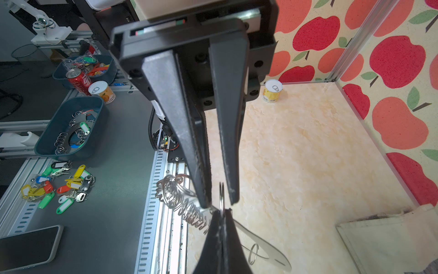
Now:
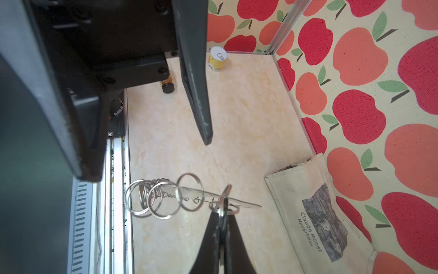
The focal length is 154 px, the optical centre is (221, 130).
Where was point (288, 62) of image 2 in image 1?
[357, 87]
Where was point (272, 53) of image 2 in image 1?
[334, 80]
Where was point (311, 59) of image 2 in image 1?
[393, 81]
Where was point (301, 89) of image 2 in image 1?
[380, 117]
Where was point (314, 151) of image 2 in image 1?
[415, 200]
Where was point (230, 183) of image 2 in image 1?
[289, 224]
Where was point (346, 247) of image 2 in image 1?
out of view
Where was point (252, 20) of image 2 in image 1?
[310, 51]
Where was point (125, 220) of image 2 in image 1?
[181, 244]
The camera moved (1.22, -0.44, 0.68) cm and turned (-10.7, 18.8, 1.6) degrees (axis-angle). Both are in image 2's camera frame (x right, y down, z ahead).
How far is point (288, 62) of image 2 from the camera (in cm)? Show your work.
Match in image 1: (357, 87)
Lens distortion: small
Without the rotation = (357, 87) rotated by (10.7, -18.8, -1.6) degrees = (289, 63)
Parallax in x = 289 - 288 = 1 px, too small to triangulate
Depth ~ 79.3 cm
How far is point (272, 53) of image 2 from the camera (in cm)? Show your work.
Match in image 1: (334, 80)
Lens distortion: small, but non-square pixels can throw off triangulation
Depth ~ 87.8 cm
